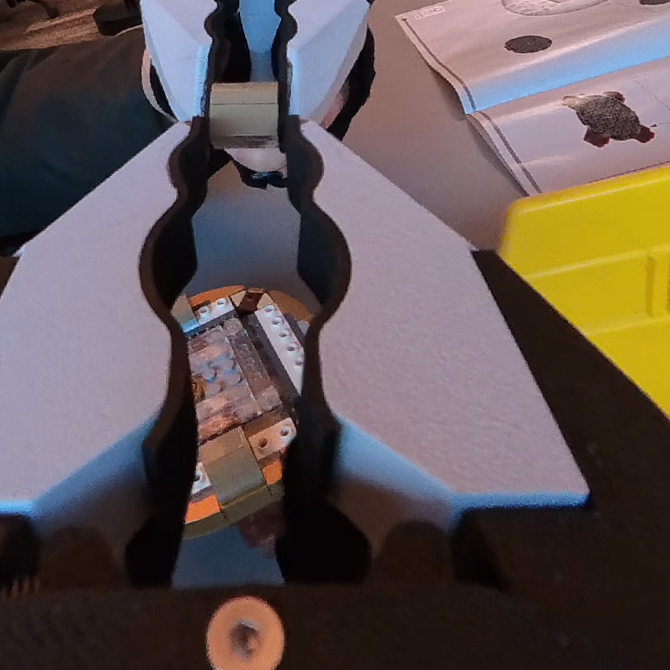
<question>Assess if the open instruction booklet at pixel (x=621, y=74) is at a larger distance from the camera than the partly built round lego model at pixel (x=241, y=390). Yes or no?</question>
<answer>yes</answer>
<question>Assess if the spot at (x=534, y=374) is at a larger distance from the camera than the spot at (x=314, y=150). Yes or no?</question>
<answer>no</answer>
<question>Assess if the spot at (x=159, y=400) is at a larger distance from the camera than the spot at (x=376, y=206). Yes or no?</question>
<answer>no</answer>
